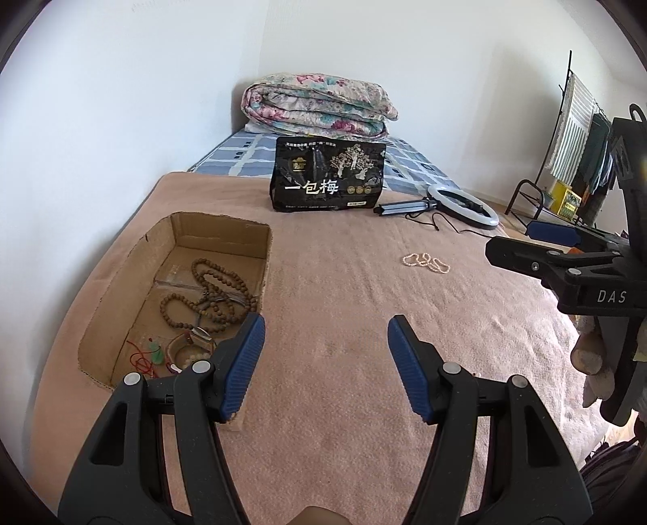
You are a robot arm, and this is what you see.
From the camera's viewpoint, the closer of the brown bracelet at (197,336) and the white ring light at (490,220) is the brown bracelet.
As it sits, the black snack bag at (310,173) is 13.5 cm tall.
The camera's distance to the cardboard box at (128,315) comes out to 22.3 cm.
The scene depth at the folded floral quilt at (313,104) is 100.5 cm.
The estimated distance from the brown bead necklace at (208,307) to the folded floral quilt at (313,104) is 105.6 cm.
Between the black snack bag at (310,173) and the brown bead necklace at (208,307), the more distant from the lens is the black snack bag.
